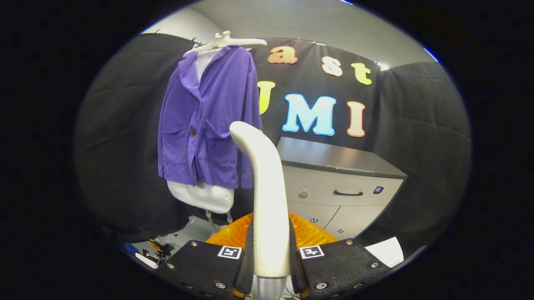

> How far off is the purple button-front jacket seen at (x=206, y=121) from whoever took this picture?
36.5 centimeters
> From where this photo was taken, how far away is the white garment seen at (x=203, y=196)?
43.3 centimeters
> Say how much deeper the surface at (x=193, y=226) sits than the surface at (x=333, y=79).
29.6 centimeters
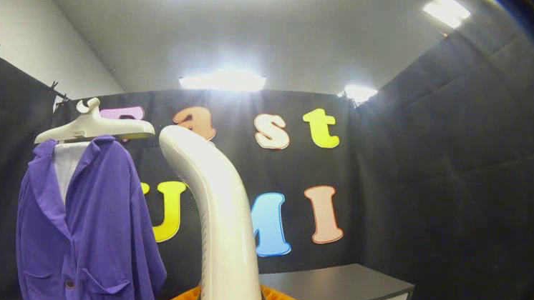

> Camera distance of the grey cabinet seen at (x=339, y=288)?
46.7 centimeters
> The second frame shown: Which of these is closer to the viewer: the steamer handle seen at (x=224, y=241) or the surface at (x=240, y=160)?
The steamer handle seen at (x=224, y=241)
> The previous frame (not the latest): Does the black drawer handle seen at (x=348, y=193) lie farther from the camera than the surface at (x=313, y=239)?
Yes
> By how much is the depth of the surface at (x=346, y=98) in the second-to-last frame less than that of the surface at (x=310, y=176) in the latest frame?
29.8 centimeters
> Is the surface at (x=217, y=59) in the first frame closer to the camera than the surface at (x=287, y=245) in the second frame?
Yes
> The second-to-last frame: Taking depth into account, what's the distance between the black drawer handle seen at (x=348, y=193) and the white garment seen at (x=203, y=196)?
50.7 centimeters
